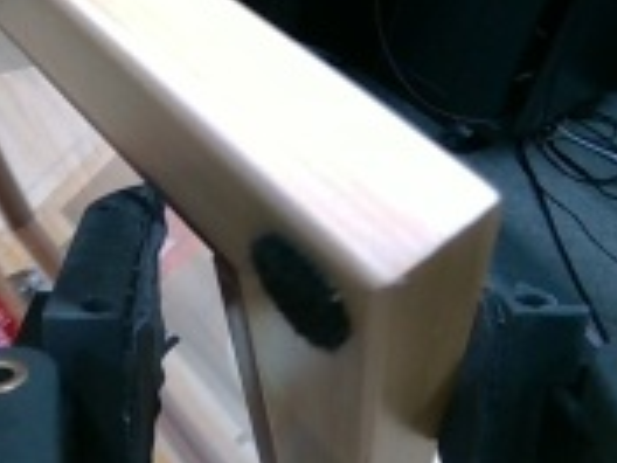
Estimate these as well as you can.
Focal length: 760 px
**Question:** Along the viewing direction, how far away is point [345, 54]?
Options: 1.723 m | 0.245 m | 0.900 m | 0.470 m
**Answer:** 1.723 m

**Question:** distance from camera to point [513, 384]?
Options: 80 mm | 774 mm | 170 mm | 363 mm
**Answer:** 80 mm

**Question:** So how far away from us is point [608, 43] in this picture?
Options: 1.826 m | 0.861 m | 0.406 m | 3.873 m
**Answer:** 1.826 m

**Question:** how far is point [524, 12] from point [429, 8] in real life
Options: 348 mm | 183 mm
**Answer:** 183 mm

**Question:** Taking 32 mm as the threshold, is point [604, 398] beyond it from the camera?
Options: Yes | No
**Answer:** Yes

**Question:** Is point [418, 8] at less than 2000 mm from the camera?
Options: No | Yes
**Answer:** Yes

